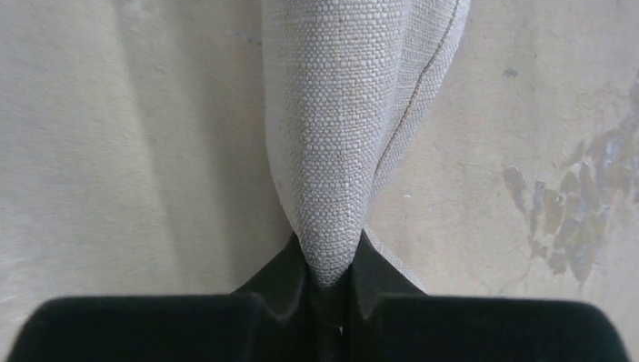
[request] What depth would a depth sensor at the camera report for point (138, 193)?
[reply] Approximately 5.9 in
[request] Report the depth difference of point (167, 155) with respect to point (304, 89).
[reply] Approximately 2.3 in
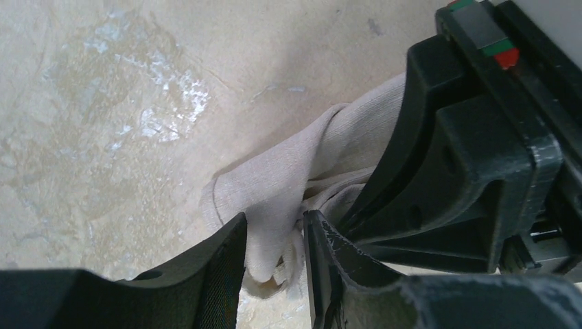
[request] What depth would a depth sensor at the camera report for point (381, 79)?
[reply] Approximately 6.5 in
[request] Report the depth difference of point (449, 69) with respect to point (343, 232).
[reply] Approximately -2.6 in
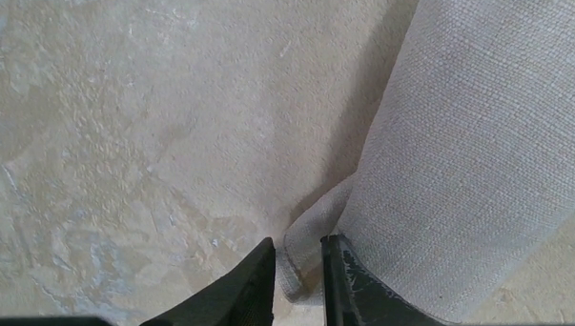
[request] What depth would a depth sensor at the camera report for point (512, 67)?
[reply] Approximately 4.3 in
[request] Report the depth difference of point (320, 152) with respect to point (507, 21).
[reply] Approximately 1.5 in
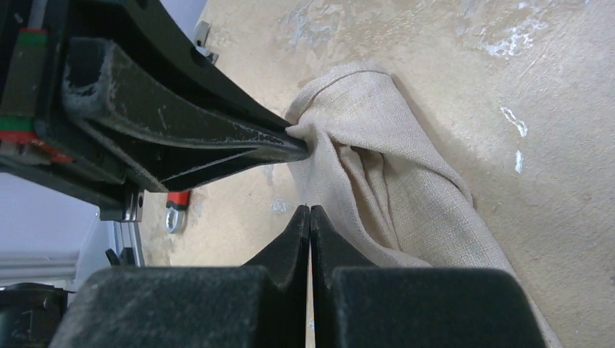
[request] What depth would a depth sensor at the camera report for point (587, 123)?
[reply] Approximately 4.8 in
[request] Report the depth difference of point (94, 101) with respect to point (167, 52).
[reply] Approximately -1.2 in
